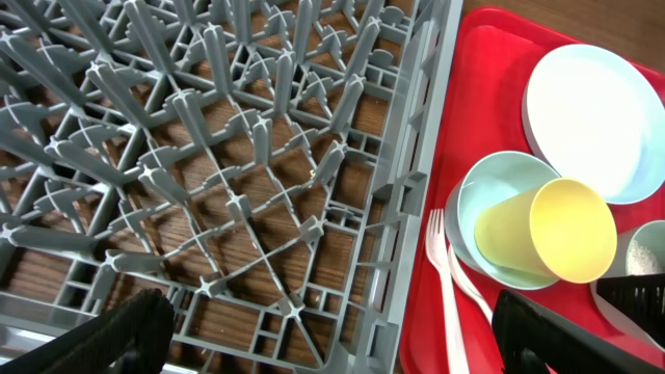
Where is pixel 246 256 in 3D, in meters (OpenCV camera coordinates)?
(-0.071, 0.056, 0.279)

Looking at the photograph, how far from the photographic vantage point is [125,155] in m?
0.267

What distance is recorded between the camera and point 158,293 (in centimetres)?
9.0

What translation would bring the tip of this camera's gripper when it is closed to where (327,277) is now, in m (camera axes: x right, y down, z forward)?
(-0.003, 0.043, 0.192)

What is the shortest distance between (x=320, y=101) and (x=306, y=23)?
0.223 feet

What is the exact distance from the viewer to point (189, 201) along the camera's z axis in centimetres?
28.1

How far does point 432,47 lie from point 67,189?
303mm

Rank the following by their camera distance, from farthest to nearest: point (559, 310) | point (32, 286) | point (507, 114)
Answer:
point (507, 114)
point (559, 310)
point (32, 286)

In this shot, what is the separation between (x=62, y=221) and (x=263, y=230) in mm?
155

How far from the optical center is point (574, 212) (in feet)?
0.883

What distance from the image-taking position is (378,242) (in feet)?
0.896

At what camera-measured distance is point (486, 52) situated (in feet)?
1.244

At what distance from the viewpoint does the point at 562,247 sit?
0.267m

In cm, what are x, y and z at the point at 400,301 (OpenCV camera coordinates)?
(4.0, 6.8, 20.0)

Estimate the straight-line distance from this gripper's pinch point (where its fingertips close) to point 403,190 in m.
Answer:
0.159

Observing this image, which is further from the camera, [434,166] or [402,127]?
[434,166]

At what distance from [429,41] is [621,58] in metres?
0.269

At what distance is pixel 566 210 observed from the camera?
10.67 inches

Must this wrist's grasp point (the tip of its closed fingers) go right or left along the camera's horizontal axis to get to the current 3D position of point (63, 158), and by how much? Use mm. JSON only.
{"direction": "left", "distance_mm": 156}

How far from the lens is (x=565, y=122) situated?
375mm

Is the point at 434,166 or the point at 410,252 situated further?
the point at 434,166

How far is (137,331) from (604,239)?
308 mm

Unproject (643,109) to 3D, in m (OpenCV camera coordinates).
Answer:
(0.362, -0.092, 0.388)

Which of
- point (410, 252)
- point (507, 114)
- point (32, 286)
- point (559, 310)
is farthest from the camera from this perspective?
point (507, 114)

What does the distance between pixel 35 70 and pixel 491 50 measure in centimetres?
41.7

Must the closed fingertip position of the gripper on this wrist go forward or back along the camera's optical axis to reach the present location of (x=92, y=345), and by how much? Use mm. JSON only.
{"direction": "back", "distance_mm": 29}
